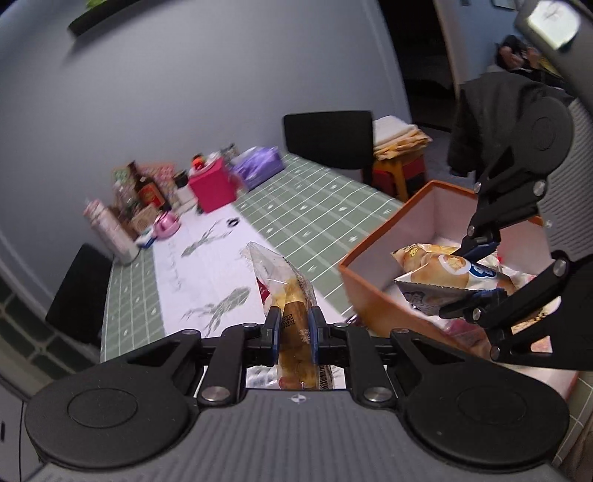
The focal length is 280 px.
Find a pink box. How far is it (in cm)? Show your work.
Position in the image: (213, 186)
Endpoints: (195, 195), (230, 177)
Apparent size = √((230 − 195)² + (195 − 177)²) = 39 px
Actual size ≈ 12.0 cm
Distance from the camera = focal length × actual size ÷ apparent size = 280 × 12.0 ÷ 39 = 86.2 cm
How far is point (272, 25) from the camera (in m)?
0.872
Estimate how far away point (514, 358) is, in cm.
8.3
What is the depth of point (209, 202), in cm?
81.8
